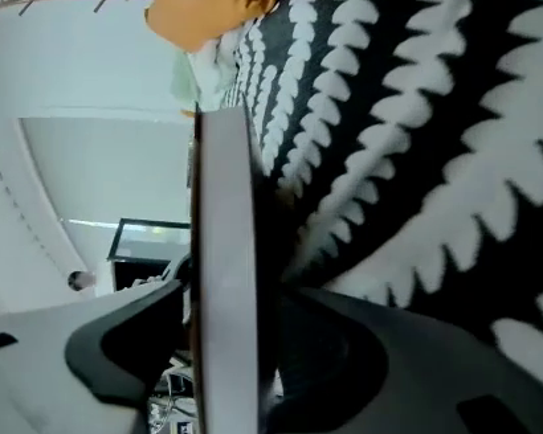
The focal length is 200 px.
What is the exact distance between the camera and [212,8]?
17.9cm

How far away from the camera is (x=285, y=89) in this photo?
17.5cm

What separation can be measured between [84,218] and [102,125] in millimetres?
1895

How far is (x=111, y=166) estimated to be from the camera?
1898 millimetres

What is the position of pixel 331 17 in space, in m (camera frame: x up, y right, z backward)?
(0.133, 0.051, -0.100)

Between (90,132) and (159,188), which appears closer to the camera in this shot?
(90,132)

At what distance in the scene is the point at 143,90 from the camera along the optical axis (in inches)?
51.83

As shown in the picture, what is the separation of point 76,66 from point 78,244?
3349 mm

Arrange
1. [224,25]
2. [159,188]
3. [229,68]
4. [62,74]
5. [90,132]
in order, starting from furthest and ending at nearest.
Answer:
[159,188], [90,132], [62,74], [229,68], [224,25]

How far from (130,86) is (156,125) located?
0.526 m

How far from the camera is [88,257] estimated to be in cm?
312.4

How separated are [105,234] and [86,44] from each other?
3038mm

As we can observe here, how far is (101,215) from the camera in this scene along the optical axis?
2.445m

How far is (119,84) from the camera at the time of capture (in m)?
1.179

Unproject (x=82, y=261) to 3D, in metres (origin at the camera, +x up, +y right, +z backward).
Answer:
(-1.174, -3.955, -3.155)

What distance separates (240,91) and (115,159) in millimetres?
2387

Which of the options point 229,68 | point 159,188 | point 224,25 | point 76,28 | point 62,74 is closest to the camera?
point 224,25

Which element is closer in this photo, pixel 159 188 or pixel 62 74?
pixel 62 74

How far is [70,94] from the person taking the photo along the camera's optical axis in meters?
1.029

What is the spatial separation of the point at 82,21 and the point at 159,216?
2.694m

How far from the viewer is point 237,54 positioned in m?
0.302

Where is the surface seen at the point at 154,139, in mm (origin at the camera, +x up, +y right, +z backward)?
(846, -1286, -1846)

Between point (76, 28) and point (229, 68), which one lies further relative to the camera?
point (76, 28)
